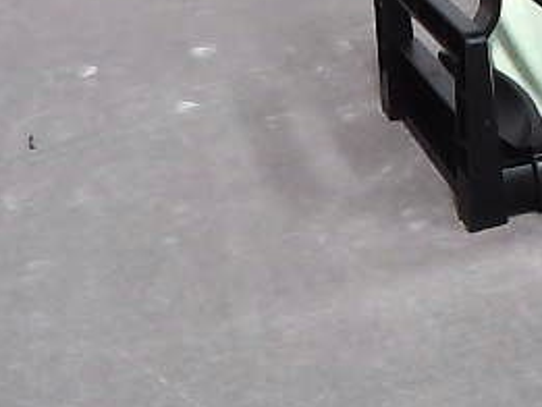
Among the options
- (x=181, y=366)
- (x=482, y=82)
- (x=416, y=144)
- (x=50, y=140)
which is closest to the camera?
(x=181, y=366)

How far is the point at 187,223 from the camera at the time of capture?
1.296ft

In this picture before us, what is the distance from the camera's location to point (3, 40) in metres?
0.605

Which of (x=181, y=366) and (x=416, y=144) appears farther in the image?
(x=416, y=144)

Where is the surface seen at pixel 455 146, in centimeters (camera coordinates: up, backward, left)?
(2.2, -36.3, -7.2)

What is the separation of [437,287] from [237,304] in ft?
0.237

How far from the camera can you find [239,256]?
1.208ft

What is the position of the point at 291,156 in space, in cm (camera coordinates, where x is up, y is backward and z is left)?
(2.1, -43.2, -1.0)

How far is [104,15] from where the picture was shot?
62.1 centimetres

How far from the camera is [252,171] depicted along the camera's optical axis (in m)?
0.425

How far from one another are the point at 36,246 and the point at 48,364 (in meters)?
0.079

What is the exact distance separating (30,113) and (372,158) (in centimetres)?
19.1

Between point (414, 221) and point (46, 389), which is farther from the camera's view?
point (414, 221)

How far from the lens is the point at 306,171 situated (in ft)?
1.375

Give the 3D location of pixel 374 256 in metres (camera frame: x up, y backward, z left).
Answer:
(-0.020, -0.356, -0.039)

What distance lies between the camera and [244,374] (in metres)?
0.308

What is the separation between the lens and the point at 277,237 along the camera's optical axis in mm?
377

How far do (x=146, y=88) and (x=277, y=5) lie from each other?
0.128 m

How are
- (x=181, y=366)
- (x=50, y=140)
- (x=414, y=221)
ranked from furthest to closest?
(x=50, y=140) > (x=414, y=221) > (x=181, y=366)

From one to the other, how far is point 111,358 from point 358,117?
19.0 centimetres

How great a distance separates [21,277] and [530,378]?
200mm

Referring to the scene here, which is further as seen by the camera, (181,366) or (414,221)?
(414,221)

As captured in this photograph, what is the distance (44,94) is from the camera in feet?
1.730
